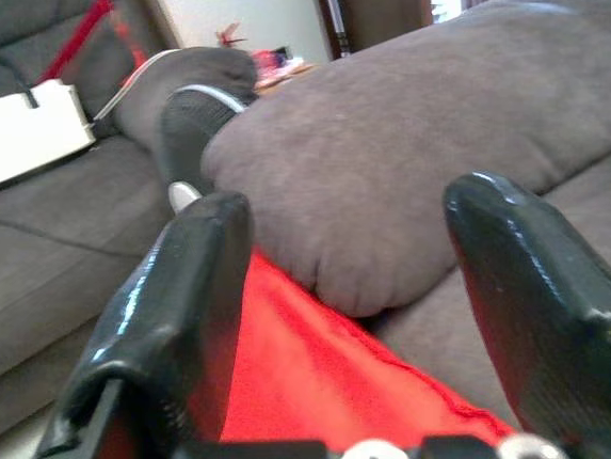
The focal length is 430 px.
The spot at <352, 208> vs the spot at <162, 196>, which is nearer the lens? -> The spot at <352, 208>
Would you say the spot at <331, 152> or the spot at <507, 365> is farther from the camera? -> The spot at <331, 152>
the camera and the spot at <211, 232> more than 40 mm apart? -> Yes
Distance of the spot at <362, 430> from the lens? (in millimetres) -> 274 mm
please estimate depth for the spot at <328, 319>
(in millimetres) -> 340 mm
